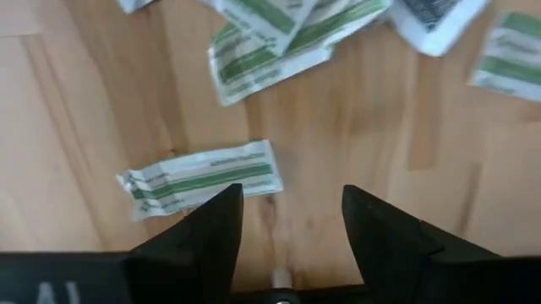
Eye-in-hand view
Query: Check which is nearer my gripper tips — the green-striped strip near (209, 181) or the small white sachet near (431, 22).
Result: green-striped strip
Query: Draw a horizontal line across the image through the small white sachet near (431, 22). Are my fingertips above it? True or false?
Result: false
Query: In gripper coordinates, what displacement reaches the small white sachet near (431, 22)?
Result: 0.064 metres to the right; 0.070 metres up; 0.043 metres forward
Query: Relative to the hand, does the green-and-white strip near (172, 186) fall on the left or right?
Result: left
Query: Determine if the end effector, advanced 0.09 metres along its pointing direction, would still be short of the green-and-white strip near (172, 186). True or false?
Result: false
